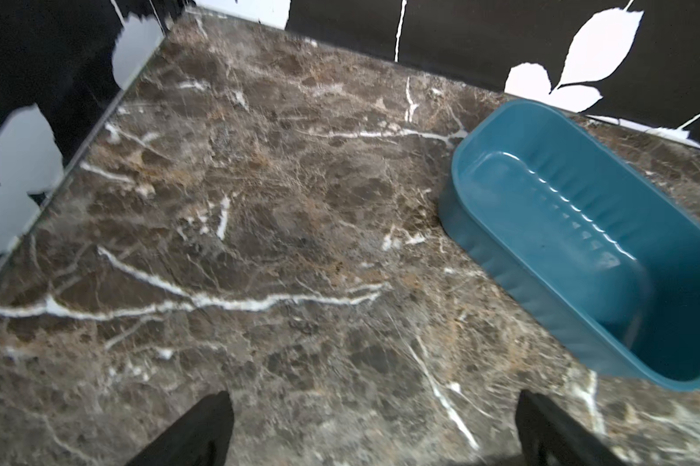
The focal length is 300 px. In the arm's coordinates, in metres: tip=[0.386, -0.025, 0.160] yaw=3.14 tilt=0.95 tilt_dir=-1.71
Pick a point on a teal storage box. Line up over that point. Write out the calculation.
Teal storage box: at (598, 254)
Spot straight below the gripper: (338, 403)
Error right in the picture ≈ 0.271 m
Error up in the picture ≈ 0.131 m
Picture right, in the arm's axes = (cos(yaw), sin(yaw)) = (cos(3.14), sin(3.14)) = (-1.000, 0.002)
Picture up, in the arm's axes = (-sin(yaw), cos(yaw)) = (-0.002, -1.000)
Move = error right × picture right + error up × picture up = 0.271 × (-1.000, 0.002) + 0.131 × (-0.002, -1.000) = (-0.271, -0.130) m
New position = tip + move = (0.386, -0.025) + (-0.271, -0.130) = (0.115, -0.155) m
Distance to move = √((-0.271)² + (-0.130)²) = 0.301 m
Lined up already (within 0.02 m)? 0.301 ≥ 0.02, so no
